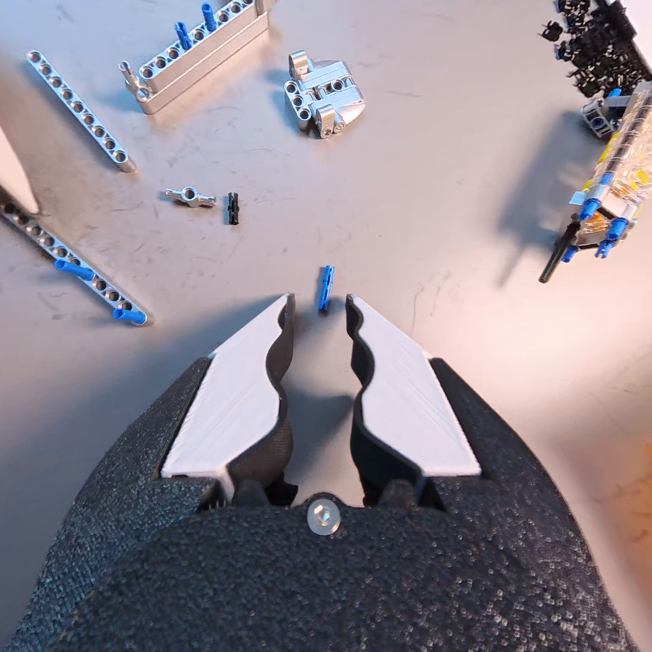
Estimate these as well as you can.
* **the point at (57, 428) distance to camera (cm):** 14
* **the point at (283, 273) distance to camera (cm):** 16
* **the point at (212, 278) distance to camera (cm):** 15
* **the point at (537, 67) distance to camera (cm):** 18
